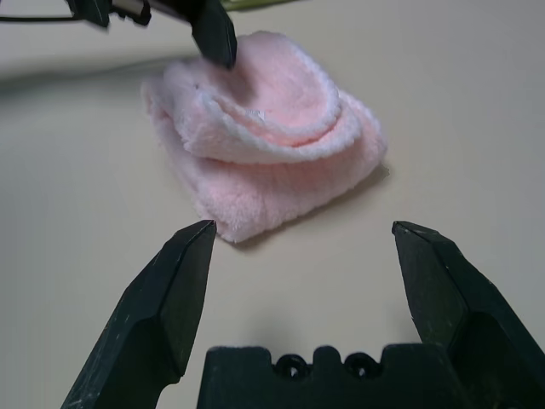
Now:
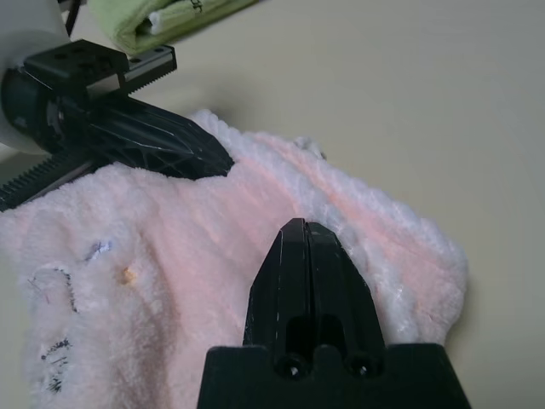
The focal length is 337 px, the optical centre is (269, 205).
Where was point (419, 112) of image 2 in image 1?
[399, 97]
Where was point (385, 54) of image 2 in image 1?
[393, 59]
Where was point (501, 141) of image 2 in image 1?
[438, 123]
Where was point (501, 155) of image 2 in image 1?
[435, 129]
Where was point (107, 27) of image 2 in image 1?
out of view
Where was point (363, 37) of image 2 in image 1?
[382, 45]
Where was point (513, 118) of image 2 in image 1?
[451, 113]
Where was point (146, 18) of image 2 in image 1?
out of view
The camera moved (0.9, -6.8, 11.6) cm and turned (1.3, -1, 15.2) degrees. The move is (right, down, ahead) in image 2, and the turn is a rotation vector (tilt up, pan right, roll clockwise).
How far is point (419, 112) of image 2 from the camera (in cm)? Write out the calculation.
In image 1: (399, 97)
Lens distortion: small
Corrected for the turn = (399, 97) rotated by (-1.3, 1, -15.2) degrees = (373, 74)
Shift in x = 373 - 419 = -46 px
Pixels from centre = 373 - 269 = 104 px
Depth = (focal length · move right - pixels from centre · move ahead) / shift = (337 · 0.9 - 104 · 11.6) / (-46) = (303.3 - 1206.4) / (-46) = -903.1 / (-46) = 19.6 cm
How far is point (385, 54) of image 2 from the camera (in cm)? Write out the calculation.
In image 1: (393, 59)
Lens distortion: small
Corrected for the turn = (393, 59) rotated by (-1.3, 1, -15.2) degrees = (357, 39)
Shift in x = 357 - 385 = -28 px
Pixels from centre = 357 - 269 = 88 px
Depth = (focal length · move right - pixels from centre · move ahead) / shift = (337 · 0.9 - 88 · 11.6) / (-28) = (303.3 - 1020.8) / (-28) = -717.5 / (-28) = 25.6 cm
